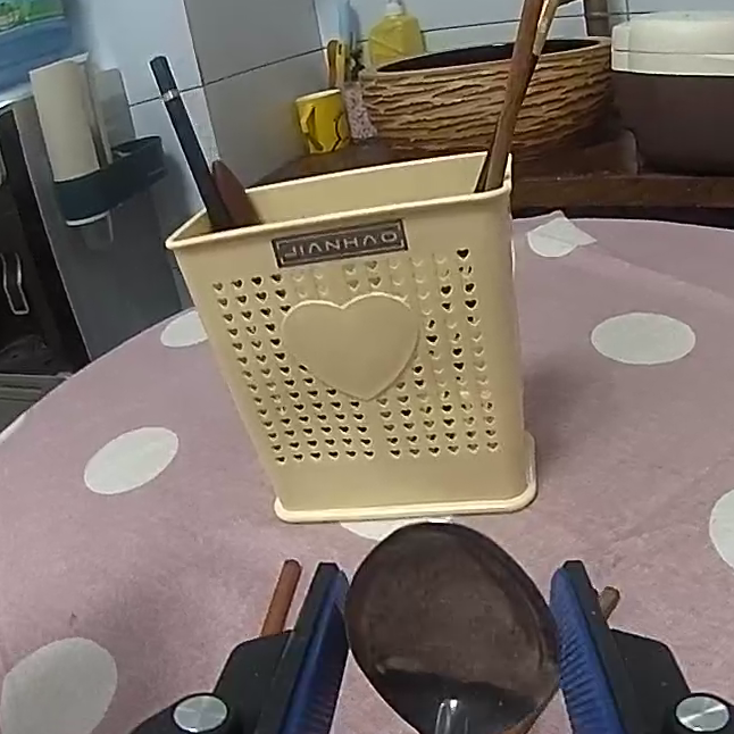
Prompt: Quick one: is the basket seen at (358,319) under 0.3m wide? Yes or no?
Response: Yes.

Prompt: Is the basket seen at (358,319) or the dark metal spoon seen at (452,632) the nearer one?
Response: dark metal spoon

